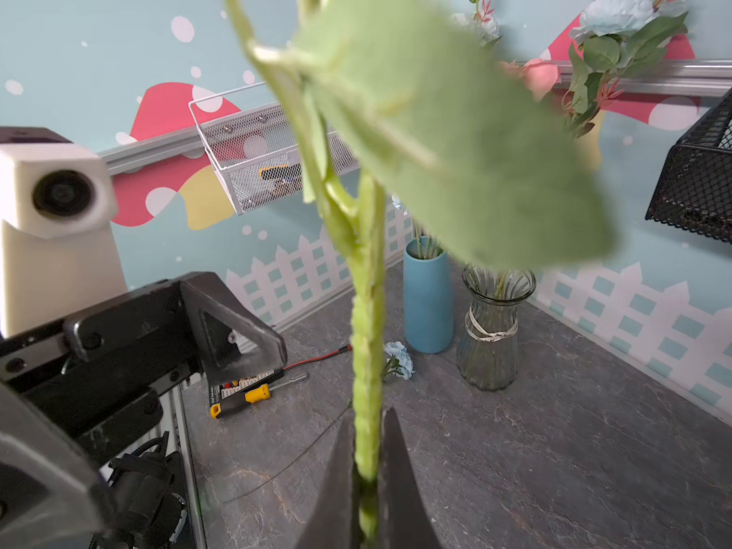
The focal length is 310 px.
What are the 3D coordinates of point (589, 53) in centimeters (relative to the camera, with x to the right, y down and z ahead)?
(25.9, -23.9, 35.3)

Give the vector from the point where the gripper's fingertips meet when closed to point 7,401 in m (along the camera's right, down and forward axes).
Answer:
(-0.123, -0.007, 0.008)

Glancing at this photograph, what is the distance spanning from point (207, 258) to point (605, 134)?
0.742 m

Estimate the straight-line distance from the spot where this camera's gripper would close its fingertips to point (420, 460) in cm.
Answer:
46.1

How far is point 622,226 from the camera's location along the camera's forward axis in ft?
1.698

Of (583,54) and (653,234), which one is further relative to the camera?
(653,234)

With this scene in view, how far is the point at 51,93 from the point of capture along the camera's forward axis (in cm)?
40.7

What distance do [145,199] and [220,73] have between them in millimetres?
238

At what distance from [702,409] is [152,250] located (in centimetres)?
95.8

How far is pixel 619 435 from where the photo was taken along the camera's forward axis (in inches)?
19.00

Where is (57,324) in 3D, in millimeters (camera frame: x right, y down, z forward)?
(-154, 23, 150)

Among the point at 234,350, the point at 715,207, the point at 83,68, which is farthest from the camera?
the point at 83,68

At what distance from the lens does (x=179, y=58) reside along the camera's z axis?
1.537 feet

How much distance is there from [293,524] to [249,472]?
0.109m

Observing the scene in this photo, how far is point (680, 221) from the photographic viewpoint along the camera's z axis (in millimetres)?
318

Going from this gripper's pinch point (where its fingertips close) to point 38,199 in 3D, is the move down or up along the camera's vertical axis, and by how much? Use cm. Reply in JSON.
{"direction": "up", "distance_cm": 7.5}

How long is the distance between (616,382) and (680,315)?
0.140m

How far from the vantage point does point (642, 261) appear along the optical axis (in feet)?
1.698

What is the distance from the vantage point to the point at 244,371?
0.176 meters

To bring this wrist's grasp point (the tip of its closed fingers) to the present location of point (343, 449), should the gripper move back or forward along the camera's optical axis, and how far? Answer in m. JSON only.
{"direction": "back", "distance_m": 0.018}

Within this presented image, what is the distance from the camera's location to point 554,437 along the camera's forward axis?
49.1cm

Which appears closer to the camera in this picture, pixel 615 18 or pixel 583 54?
pixel 615 18

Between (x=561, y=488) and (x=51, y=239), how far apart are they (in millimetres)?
595

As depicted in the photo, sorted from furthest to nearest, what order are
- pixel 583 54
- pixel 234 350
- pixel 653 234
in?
pixel 653 234 > pixel 583 54 > pixel 234 350

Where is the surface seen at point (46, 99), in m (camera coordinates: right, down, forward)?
(-0.439, -0.224, 0.406)

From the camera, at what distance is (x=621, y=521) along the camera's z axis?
1.349 ft

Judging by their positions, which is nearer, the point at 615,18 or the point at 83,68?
the point at 615,18
